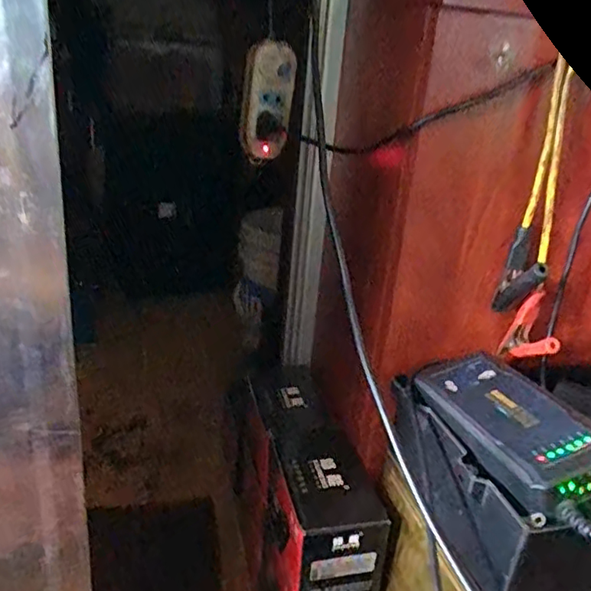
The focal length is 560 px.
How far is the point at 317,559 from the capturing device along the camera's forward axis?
1.781 ft

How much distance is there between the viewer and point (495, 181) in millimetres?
525

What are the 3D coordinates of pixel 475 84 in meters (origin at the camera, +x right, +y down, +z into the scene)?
(0.153, -0.179, 0.475)

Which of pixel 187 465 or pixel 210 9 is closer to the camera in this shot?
pixel 210 9

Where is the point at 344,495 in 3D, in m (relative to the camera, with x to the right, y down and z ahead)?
(0.051, 0.207, 0.579)

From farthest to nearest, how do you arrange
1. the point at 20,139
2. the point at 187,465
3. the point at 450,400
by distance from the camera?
the point at 187,465 > the point at 450,400 > the point at 20,139

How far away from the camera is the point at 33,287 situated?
1.031 ft

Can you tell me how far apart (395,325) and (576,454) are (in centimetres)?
21.0

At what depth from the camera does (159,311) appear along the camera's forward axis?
3.906ft

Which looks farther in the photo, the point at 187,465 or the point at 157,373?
the point at 157,373

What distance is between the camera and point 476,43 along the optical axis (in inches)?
18.01

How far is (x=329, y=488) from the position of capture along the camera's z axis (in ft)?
1.934

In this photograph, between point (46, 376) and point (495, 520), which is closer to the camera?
point (46, 376)

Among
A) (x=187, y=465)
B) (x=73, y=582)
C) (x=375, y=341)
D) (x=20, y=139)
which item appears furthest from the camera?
(x=187, y=465)

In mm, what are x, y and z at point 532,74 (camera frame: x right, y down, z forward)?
(203, -189, 479)

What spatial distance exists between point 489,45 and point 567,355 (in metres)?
0.349

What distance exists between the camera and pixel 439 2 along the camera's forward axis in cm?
44.5

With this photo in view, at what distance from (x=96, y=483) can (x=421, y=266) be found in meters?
0.695

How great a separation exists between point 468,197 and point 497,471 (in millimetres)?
250

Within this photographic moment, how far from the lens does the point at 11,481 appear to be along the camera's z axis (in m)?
0.359

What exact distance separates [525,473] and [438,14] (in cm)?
35.7

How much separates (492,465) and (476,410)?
0.195ft

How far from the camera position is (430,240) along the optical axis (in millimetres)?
537
